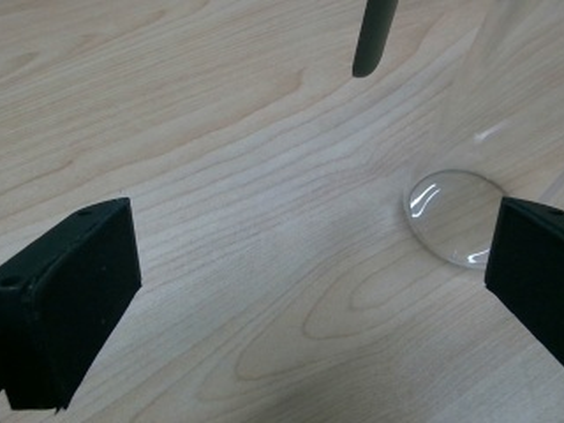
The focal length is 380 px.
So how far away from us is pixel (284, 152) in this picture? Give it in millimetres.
195

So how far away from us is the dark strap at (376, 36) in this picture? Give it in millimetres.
125

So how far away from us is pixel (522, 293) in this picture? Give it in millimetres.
85

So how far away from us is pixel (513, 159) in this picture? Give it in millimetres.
175

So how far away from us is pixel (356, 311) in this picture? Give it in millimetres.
155

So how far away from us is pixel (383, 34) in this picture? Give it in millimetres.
125

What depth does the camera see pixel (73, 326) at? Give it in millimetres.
70

